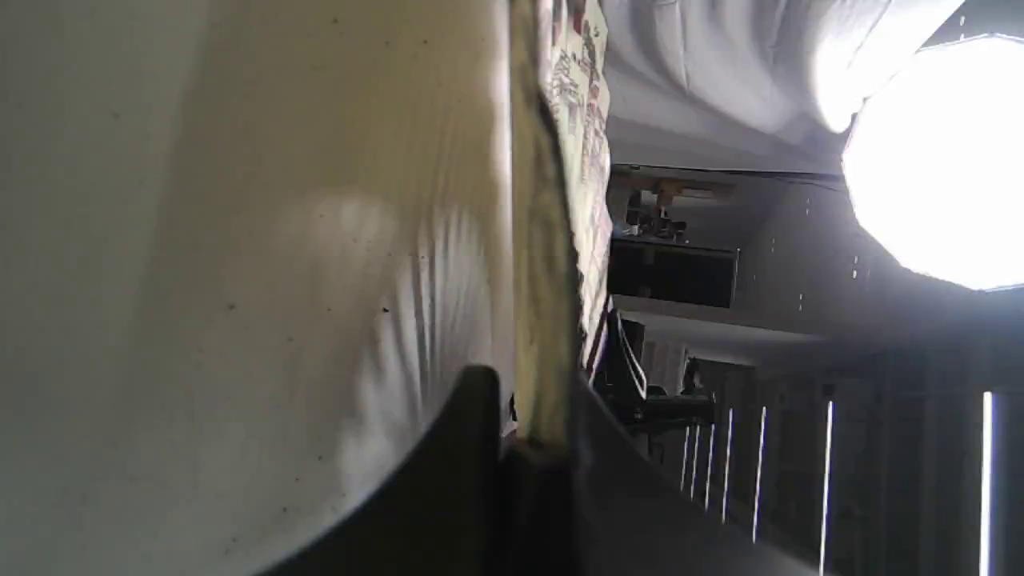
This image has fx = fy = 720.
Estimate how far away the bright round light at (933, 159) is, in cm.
245.4
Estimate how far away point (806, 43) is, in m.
2.171
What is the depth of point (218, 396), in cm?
16.7
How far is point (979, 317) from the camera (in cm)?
394.5
